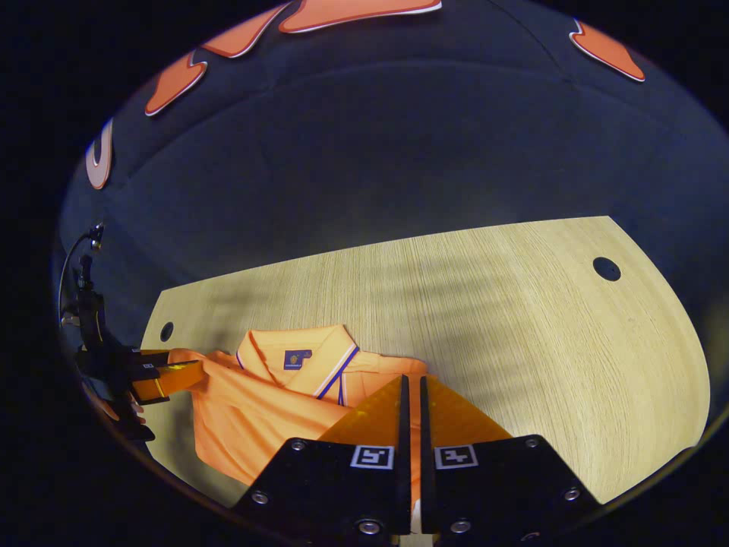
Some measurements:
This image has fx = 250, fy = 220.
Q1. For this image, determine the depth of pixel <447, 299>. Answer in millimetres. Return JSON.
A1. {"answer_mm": 289}

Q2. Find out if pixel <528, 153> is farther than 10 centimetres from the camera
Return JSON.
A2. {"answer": true}

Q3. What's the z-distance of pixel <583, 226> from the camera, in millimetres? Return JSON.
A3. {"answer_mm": 311}

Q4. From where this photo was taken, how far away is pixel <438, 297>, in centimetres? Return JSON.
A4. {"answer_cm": 29.5}

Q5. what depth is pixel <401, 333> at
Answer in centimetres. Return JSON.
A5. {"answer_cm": 27.3}

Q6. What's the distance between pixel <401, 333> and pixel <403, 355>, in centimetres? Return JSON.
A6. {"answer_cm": 3.3}

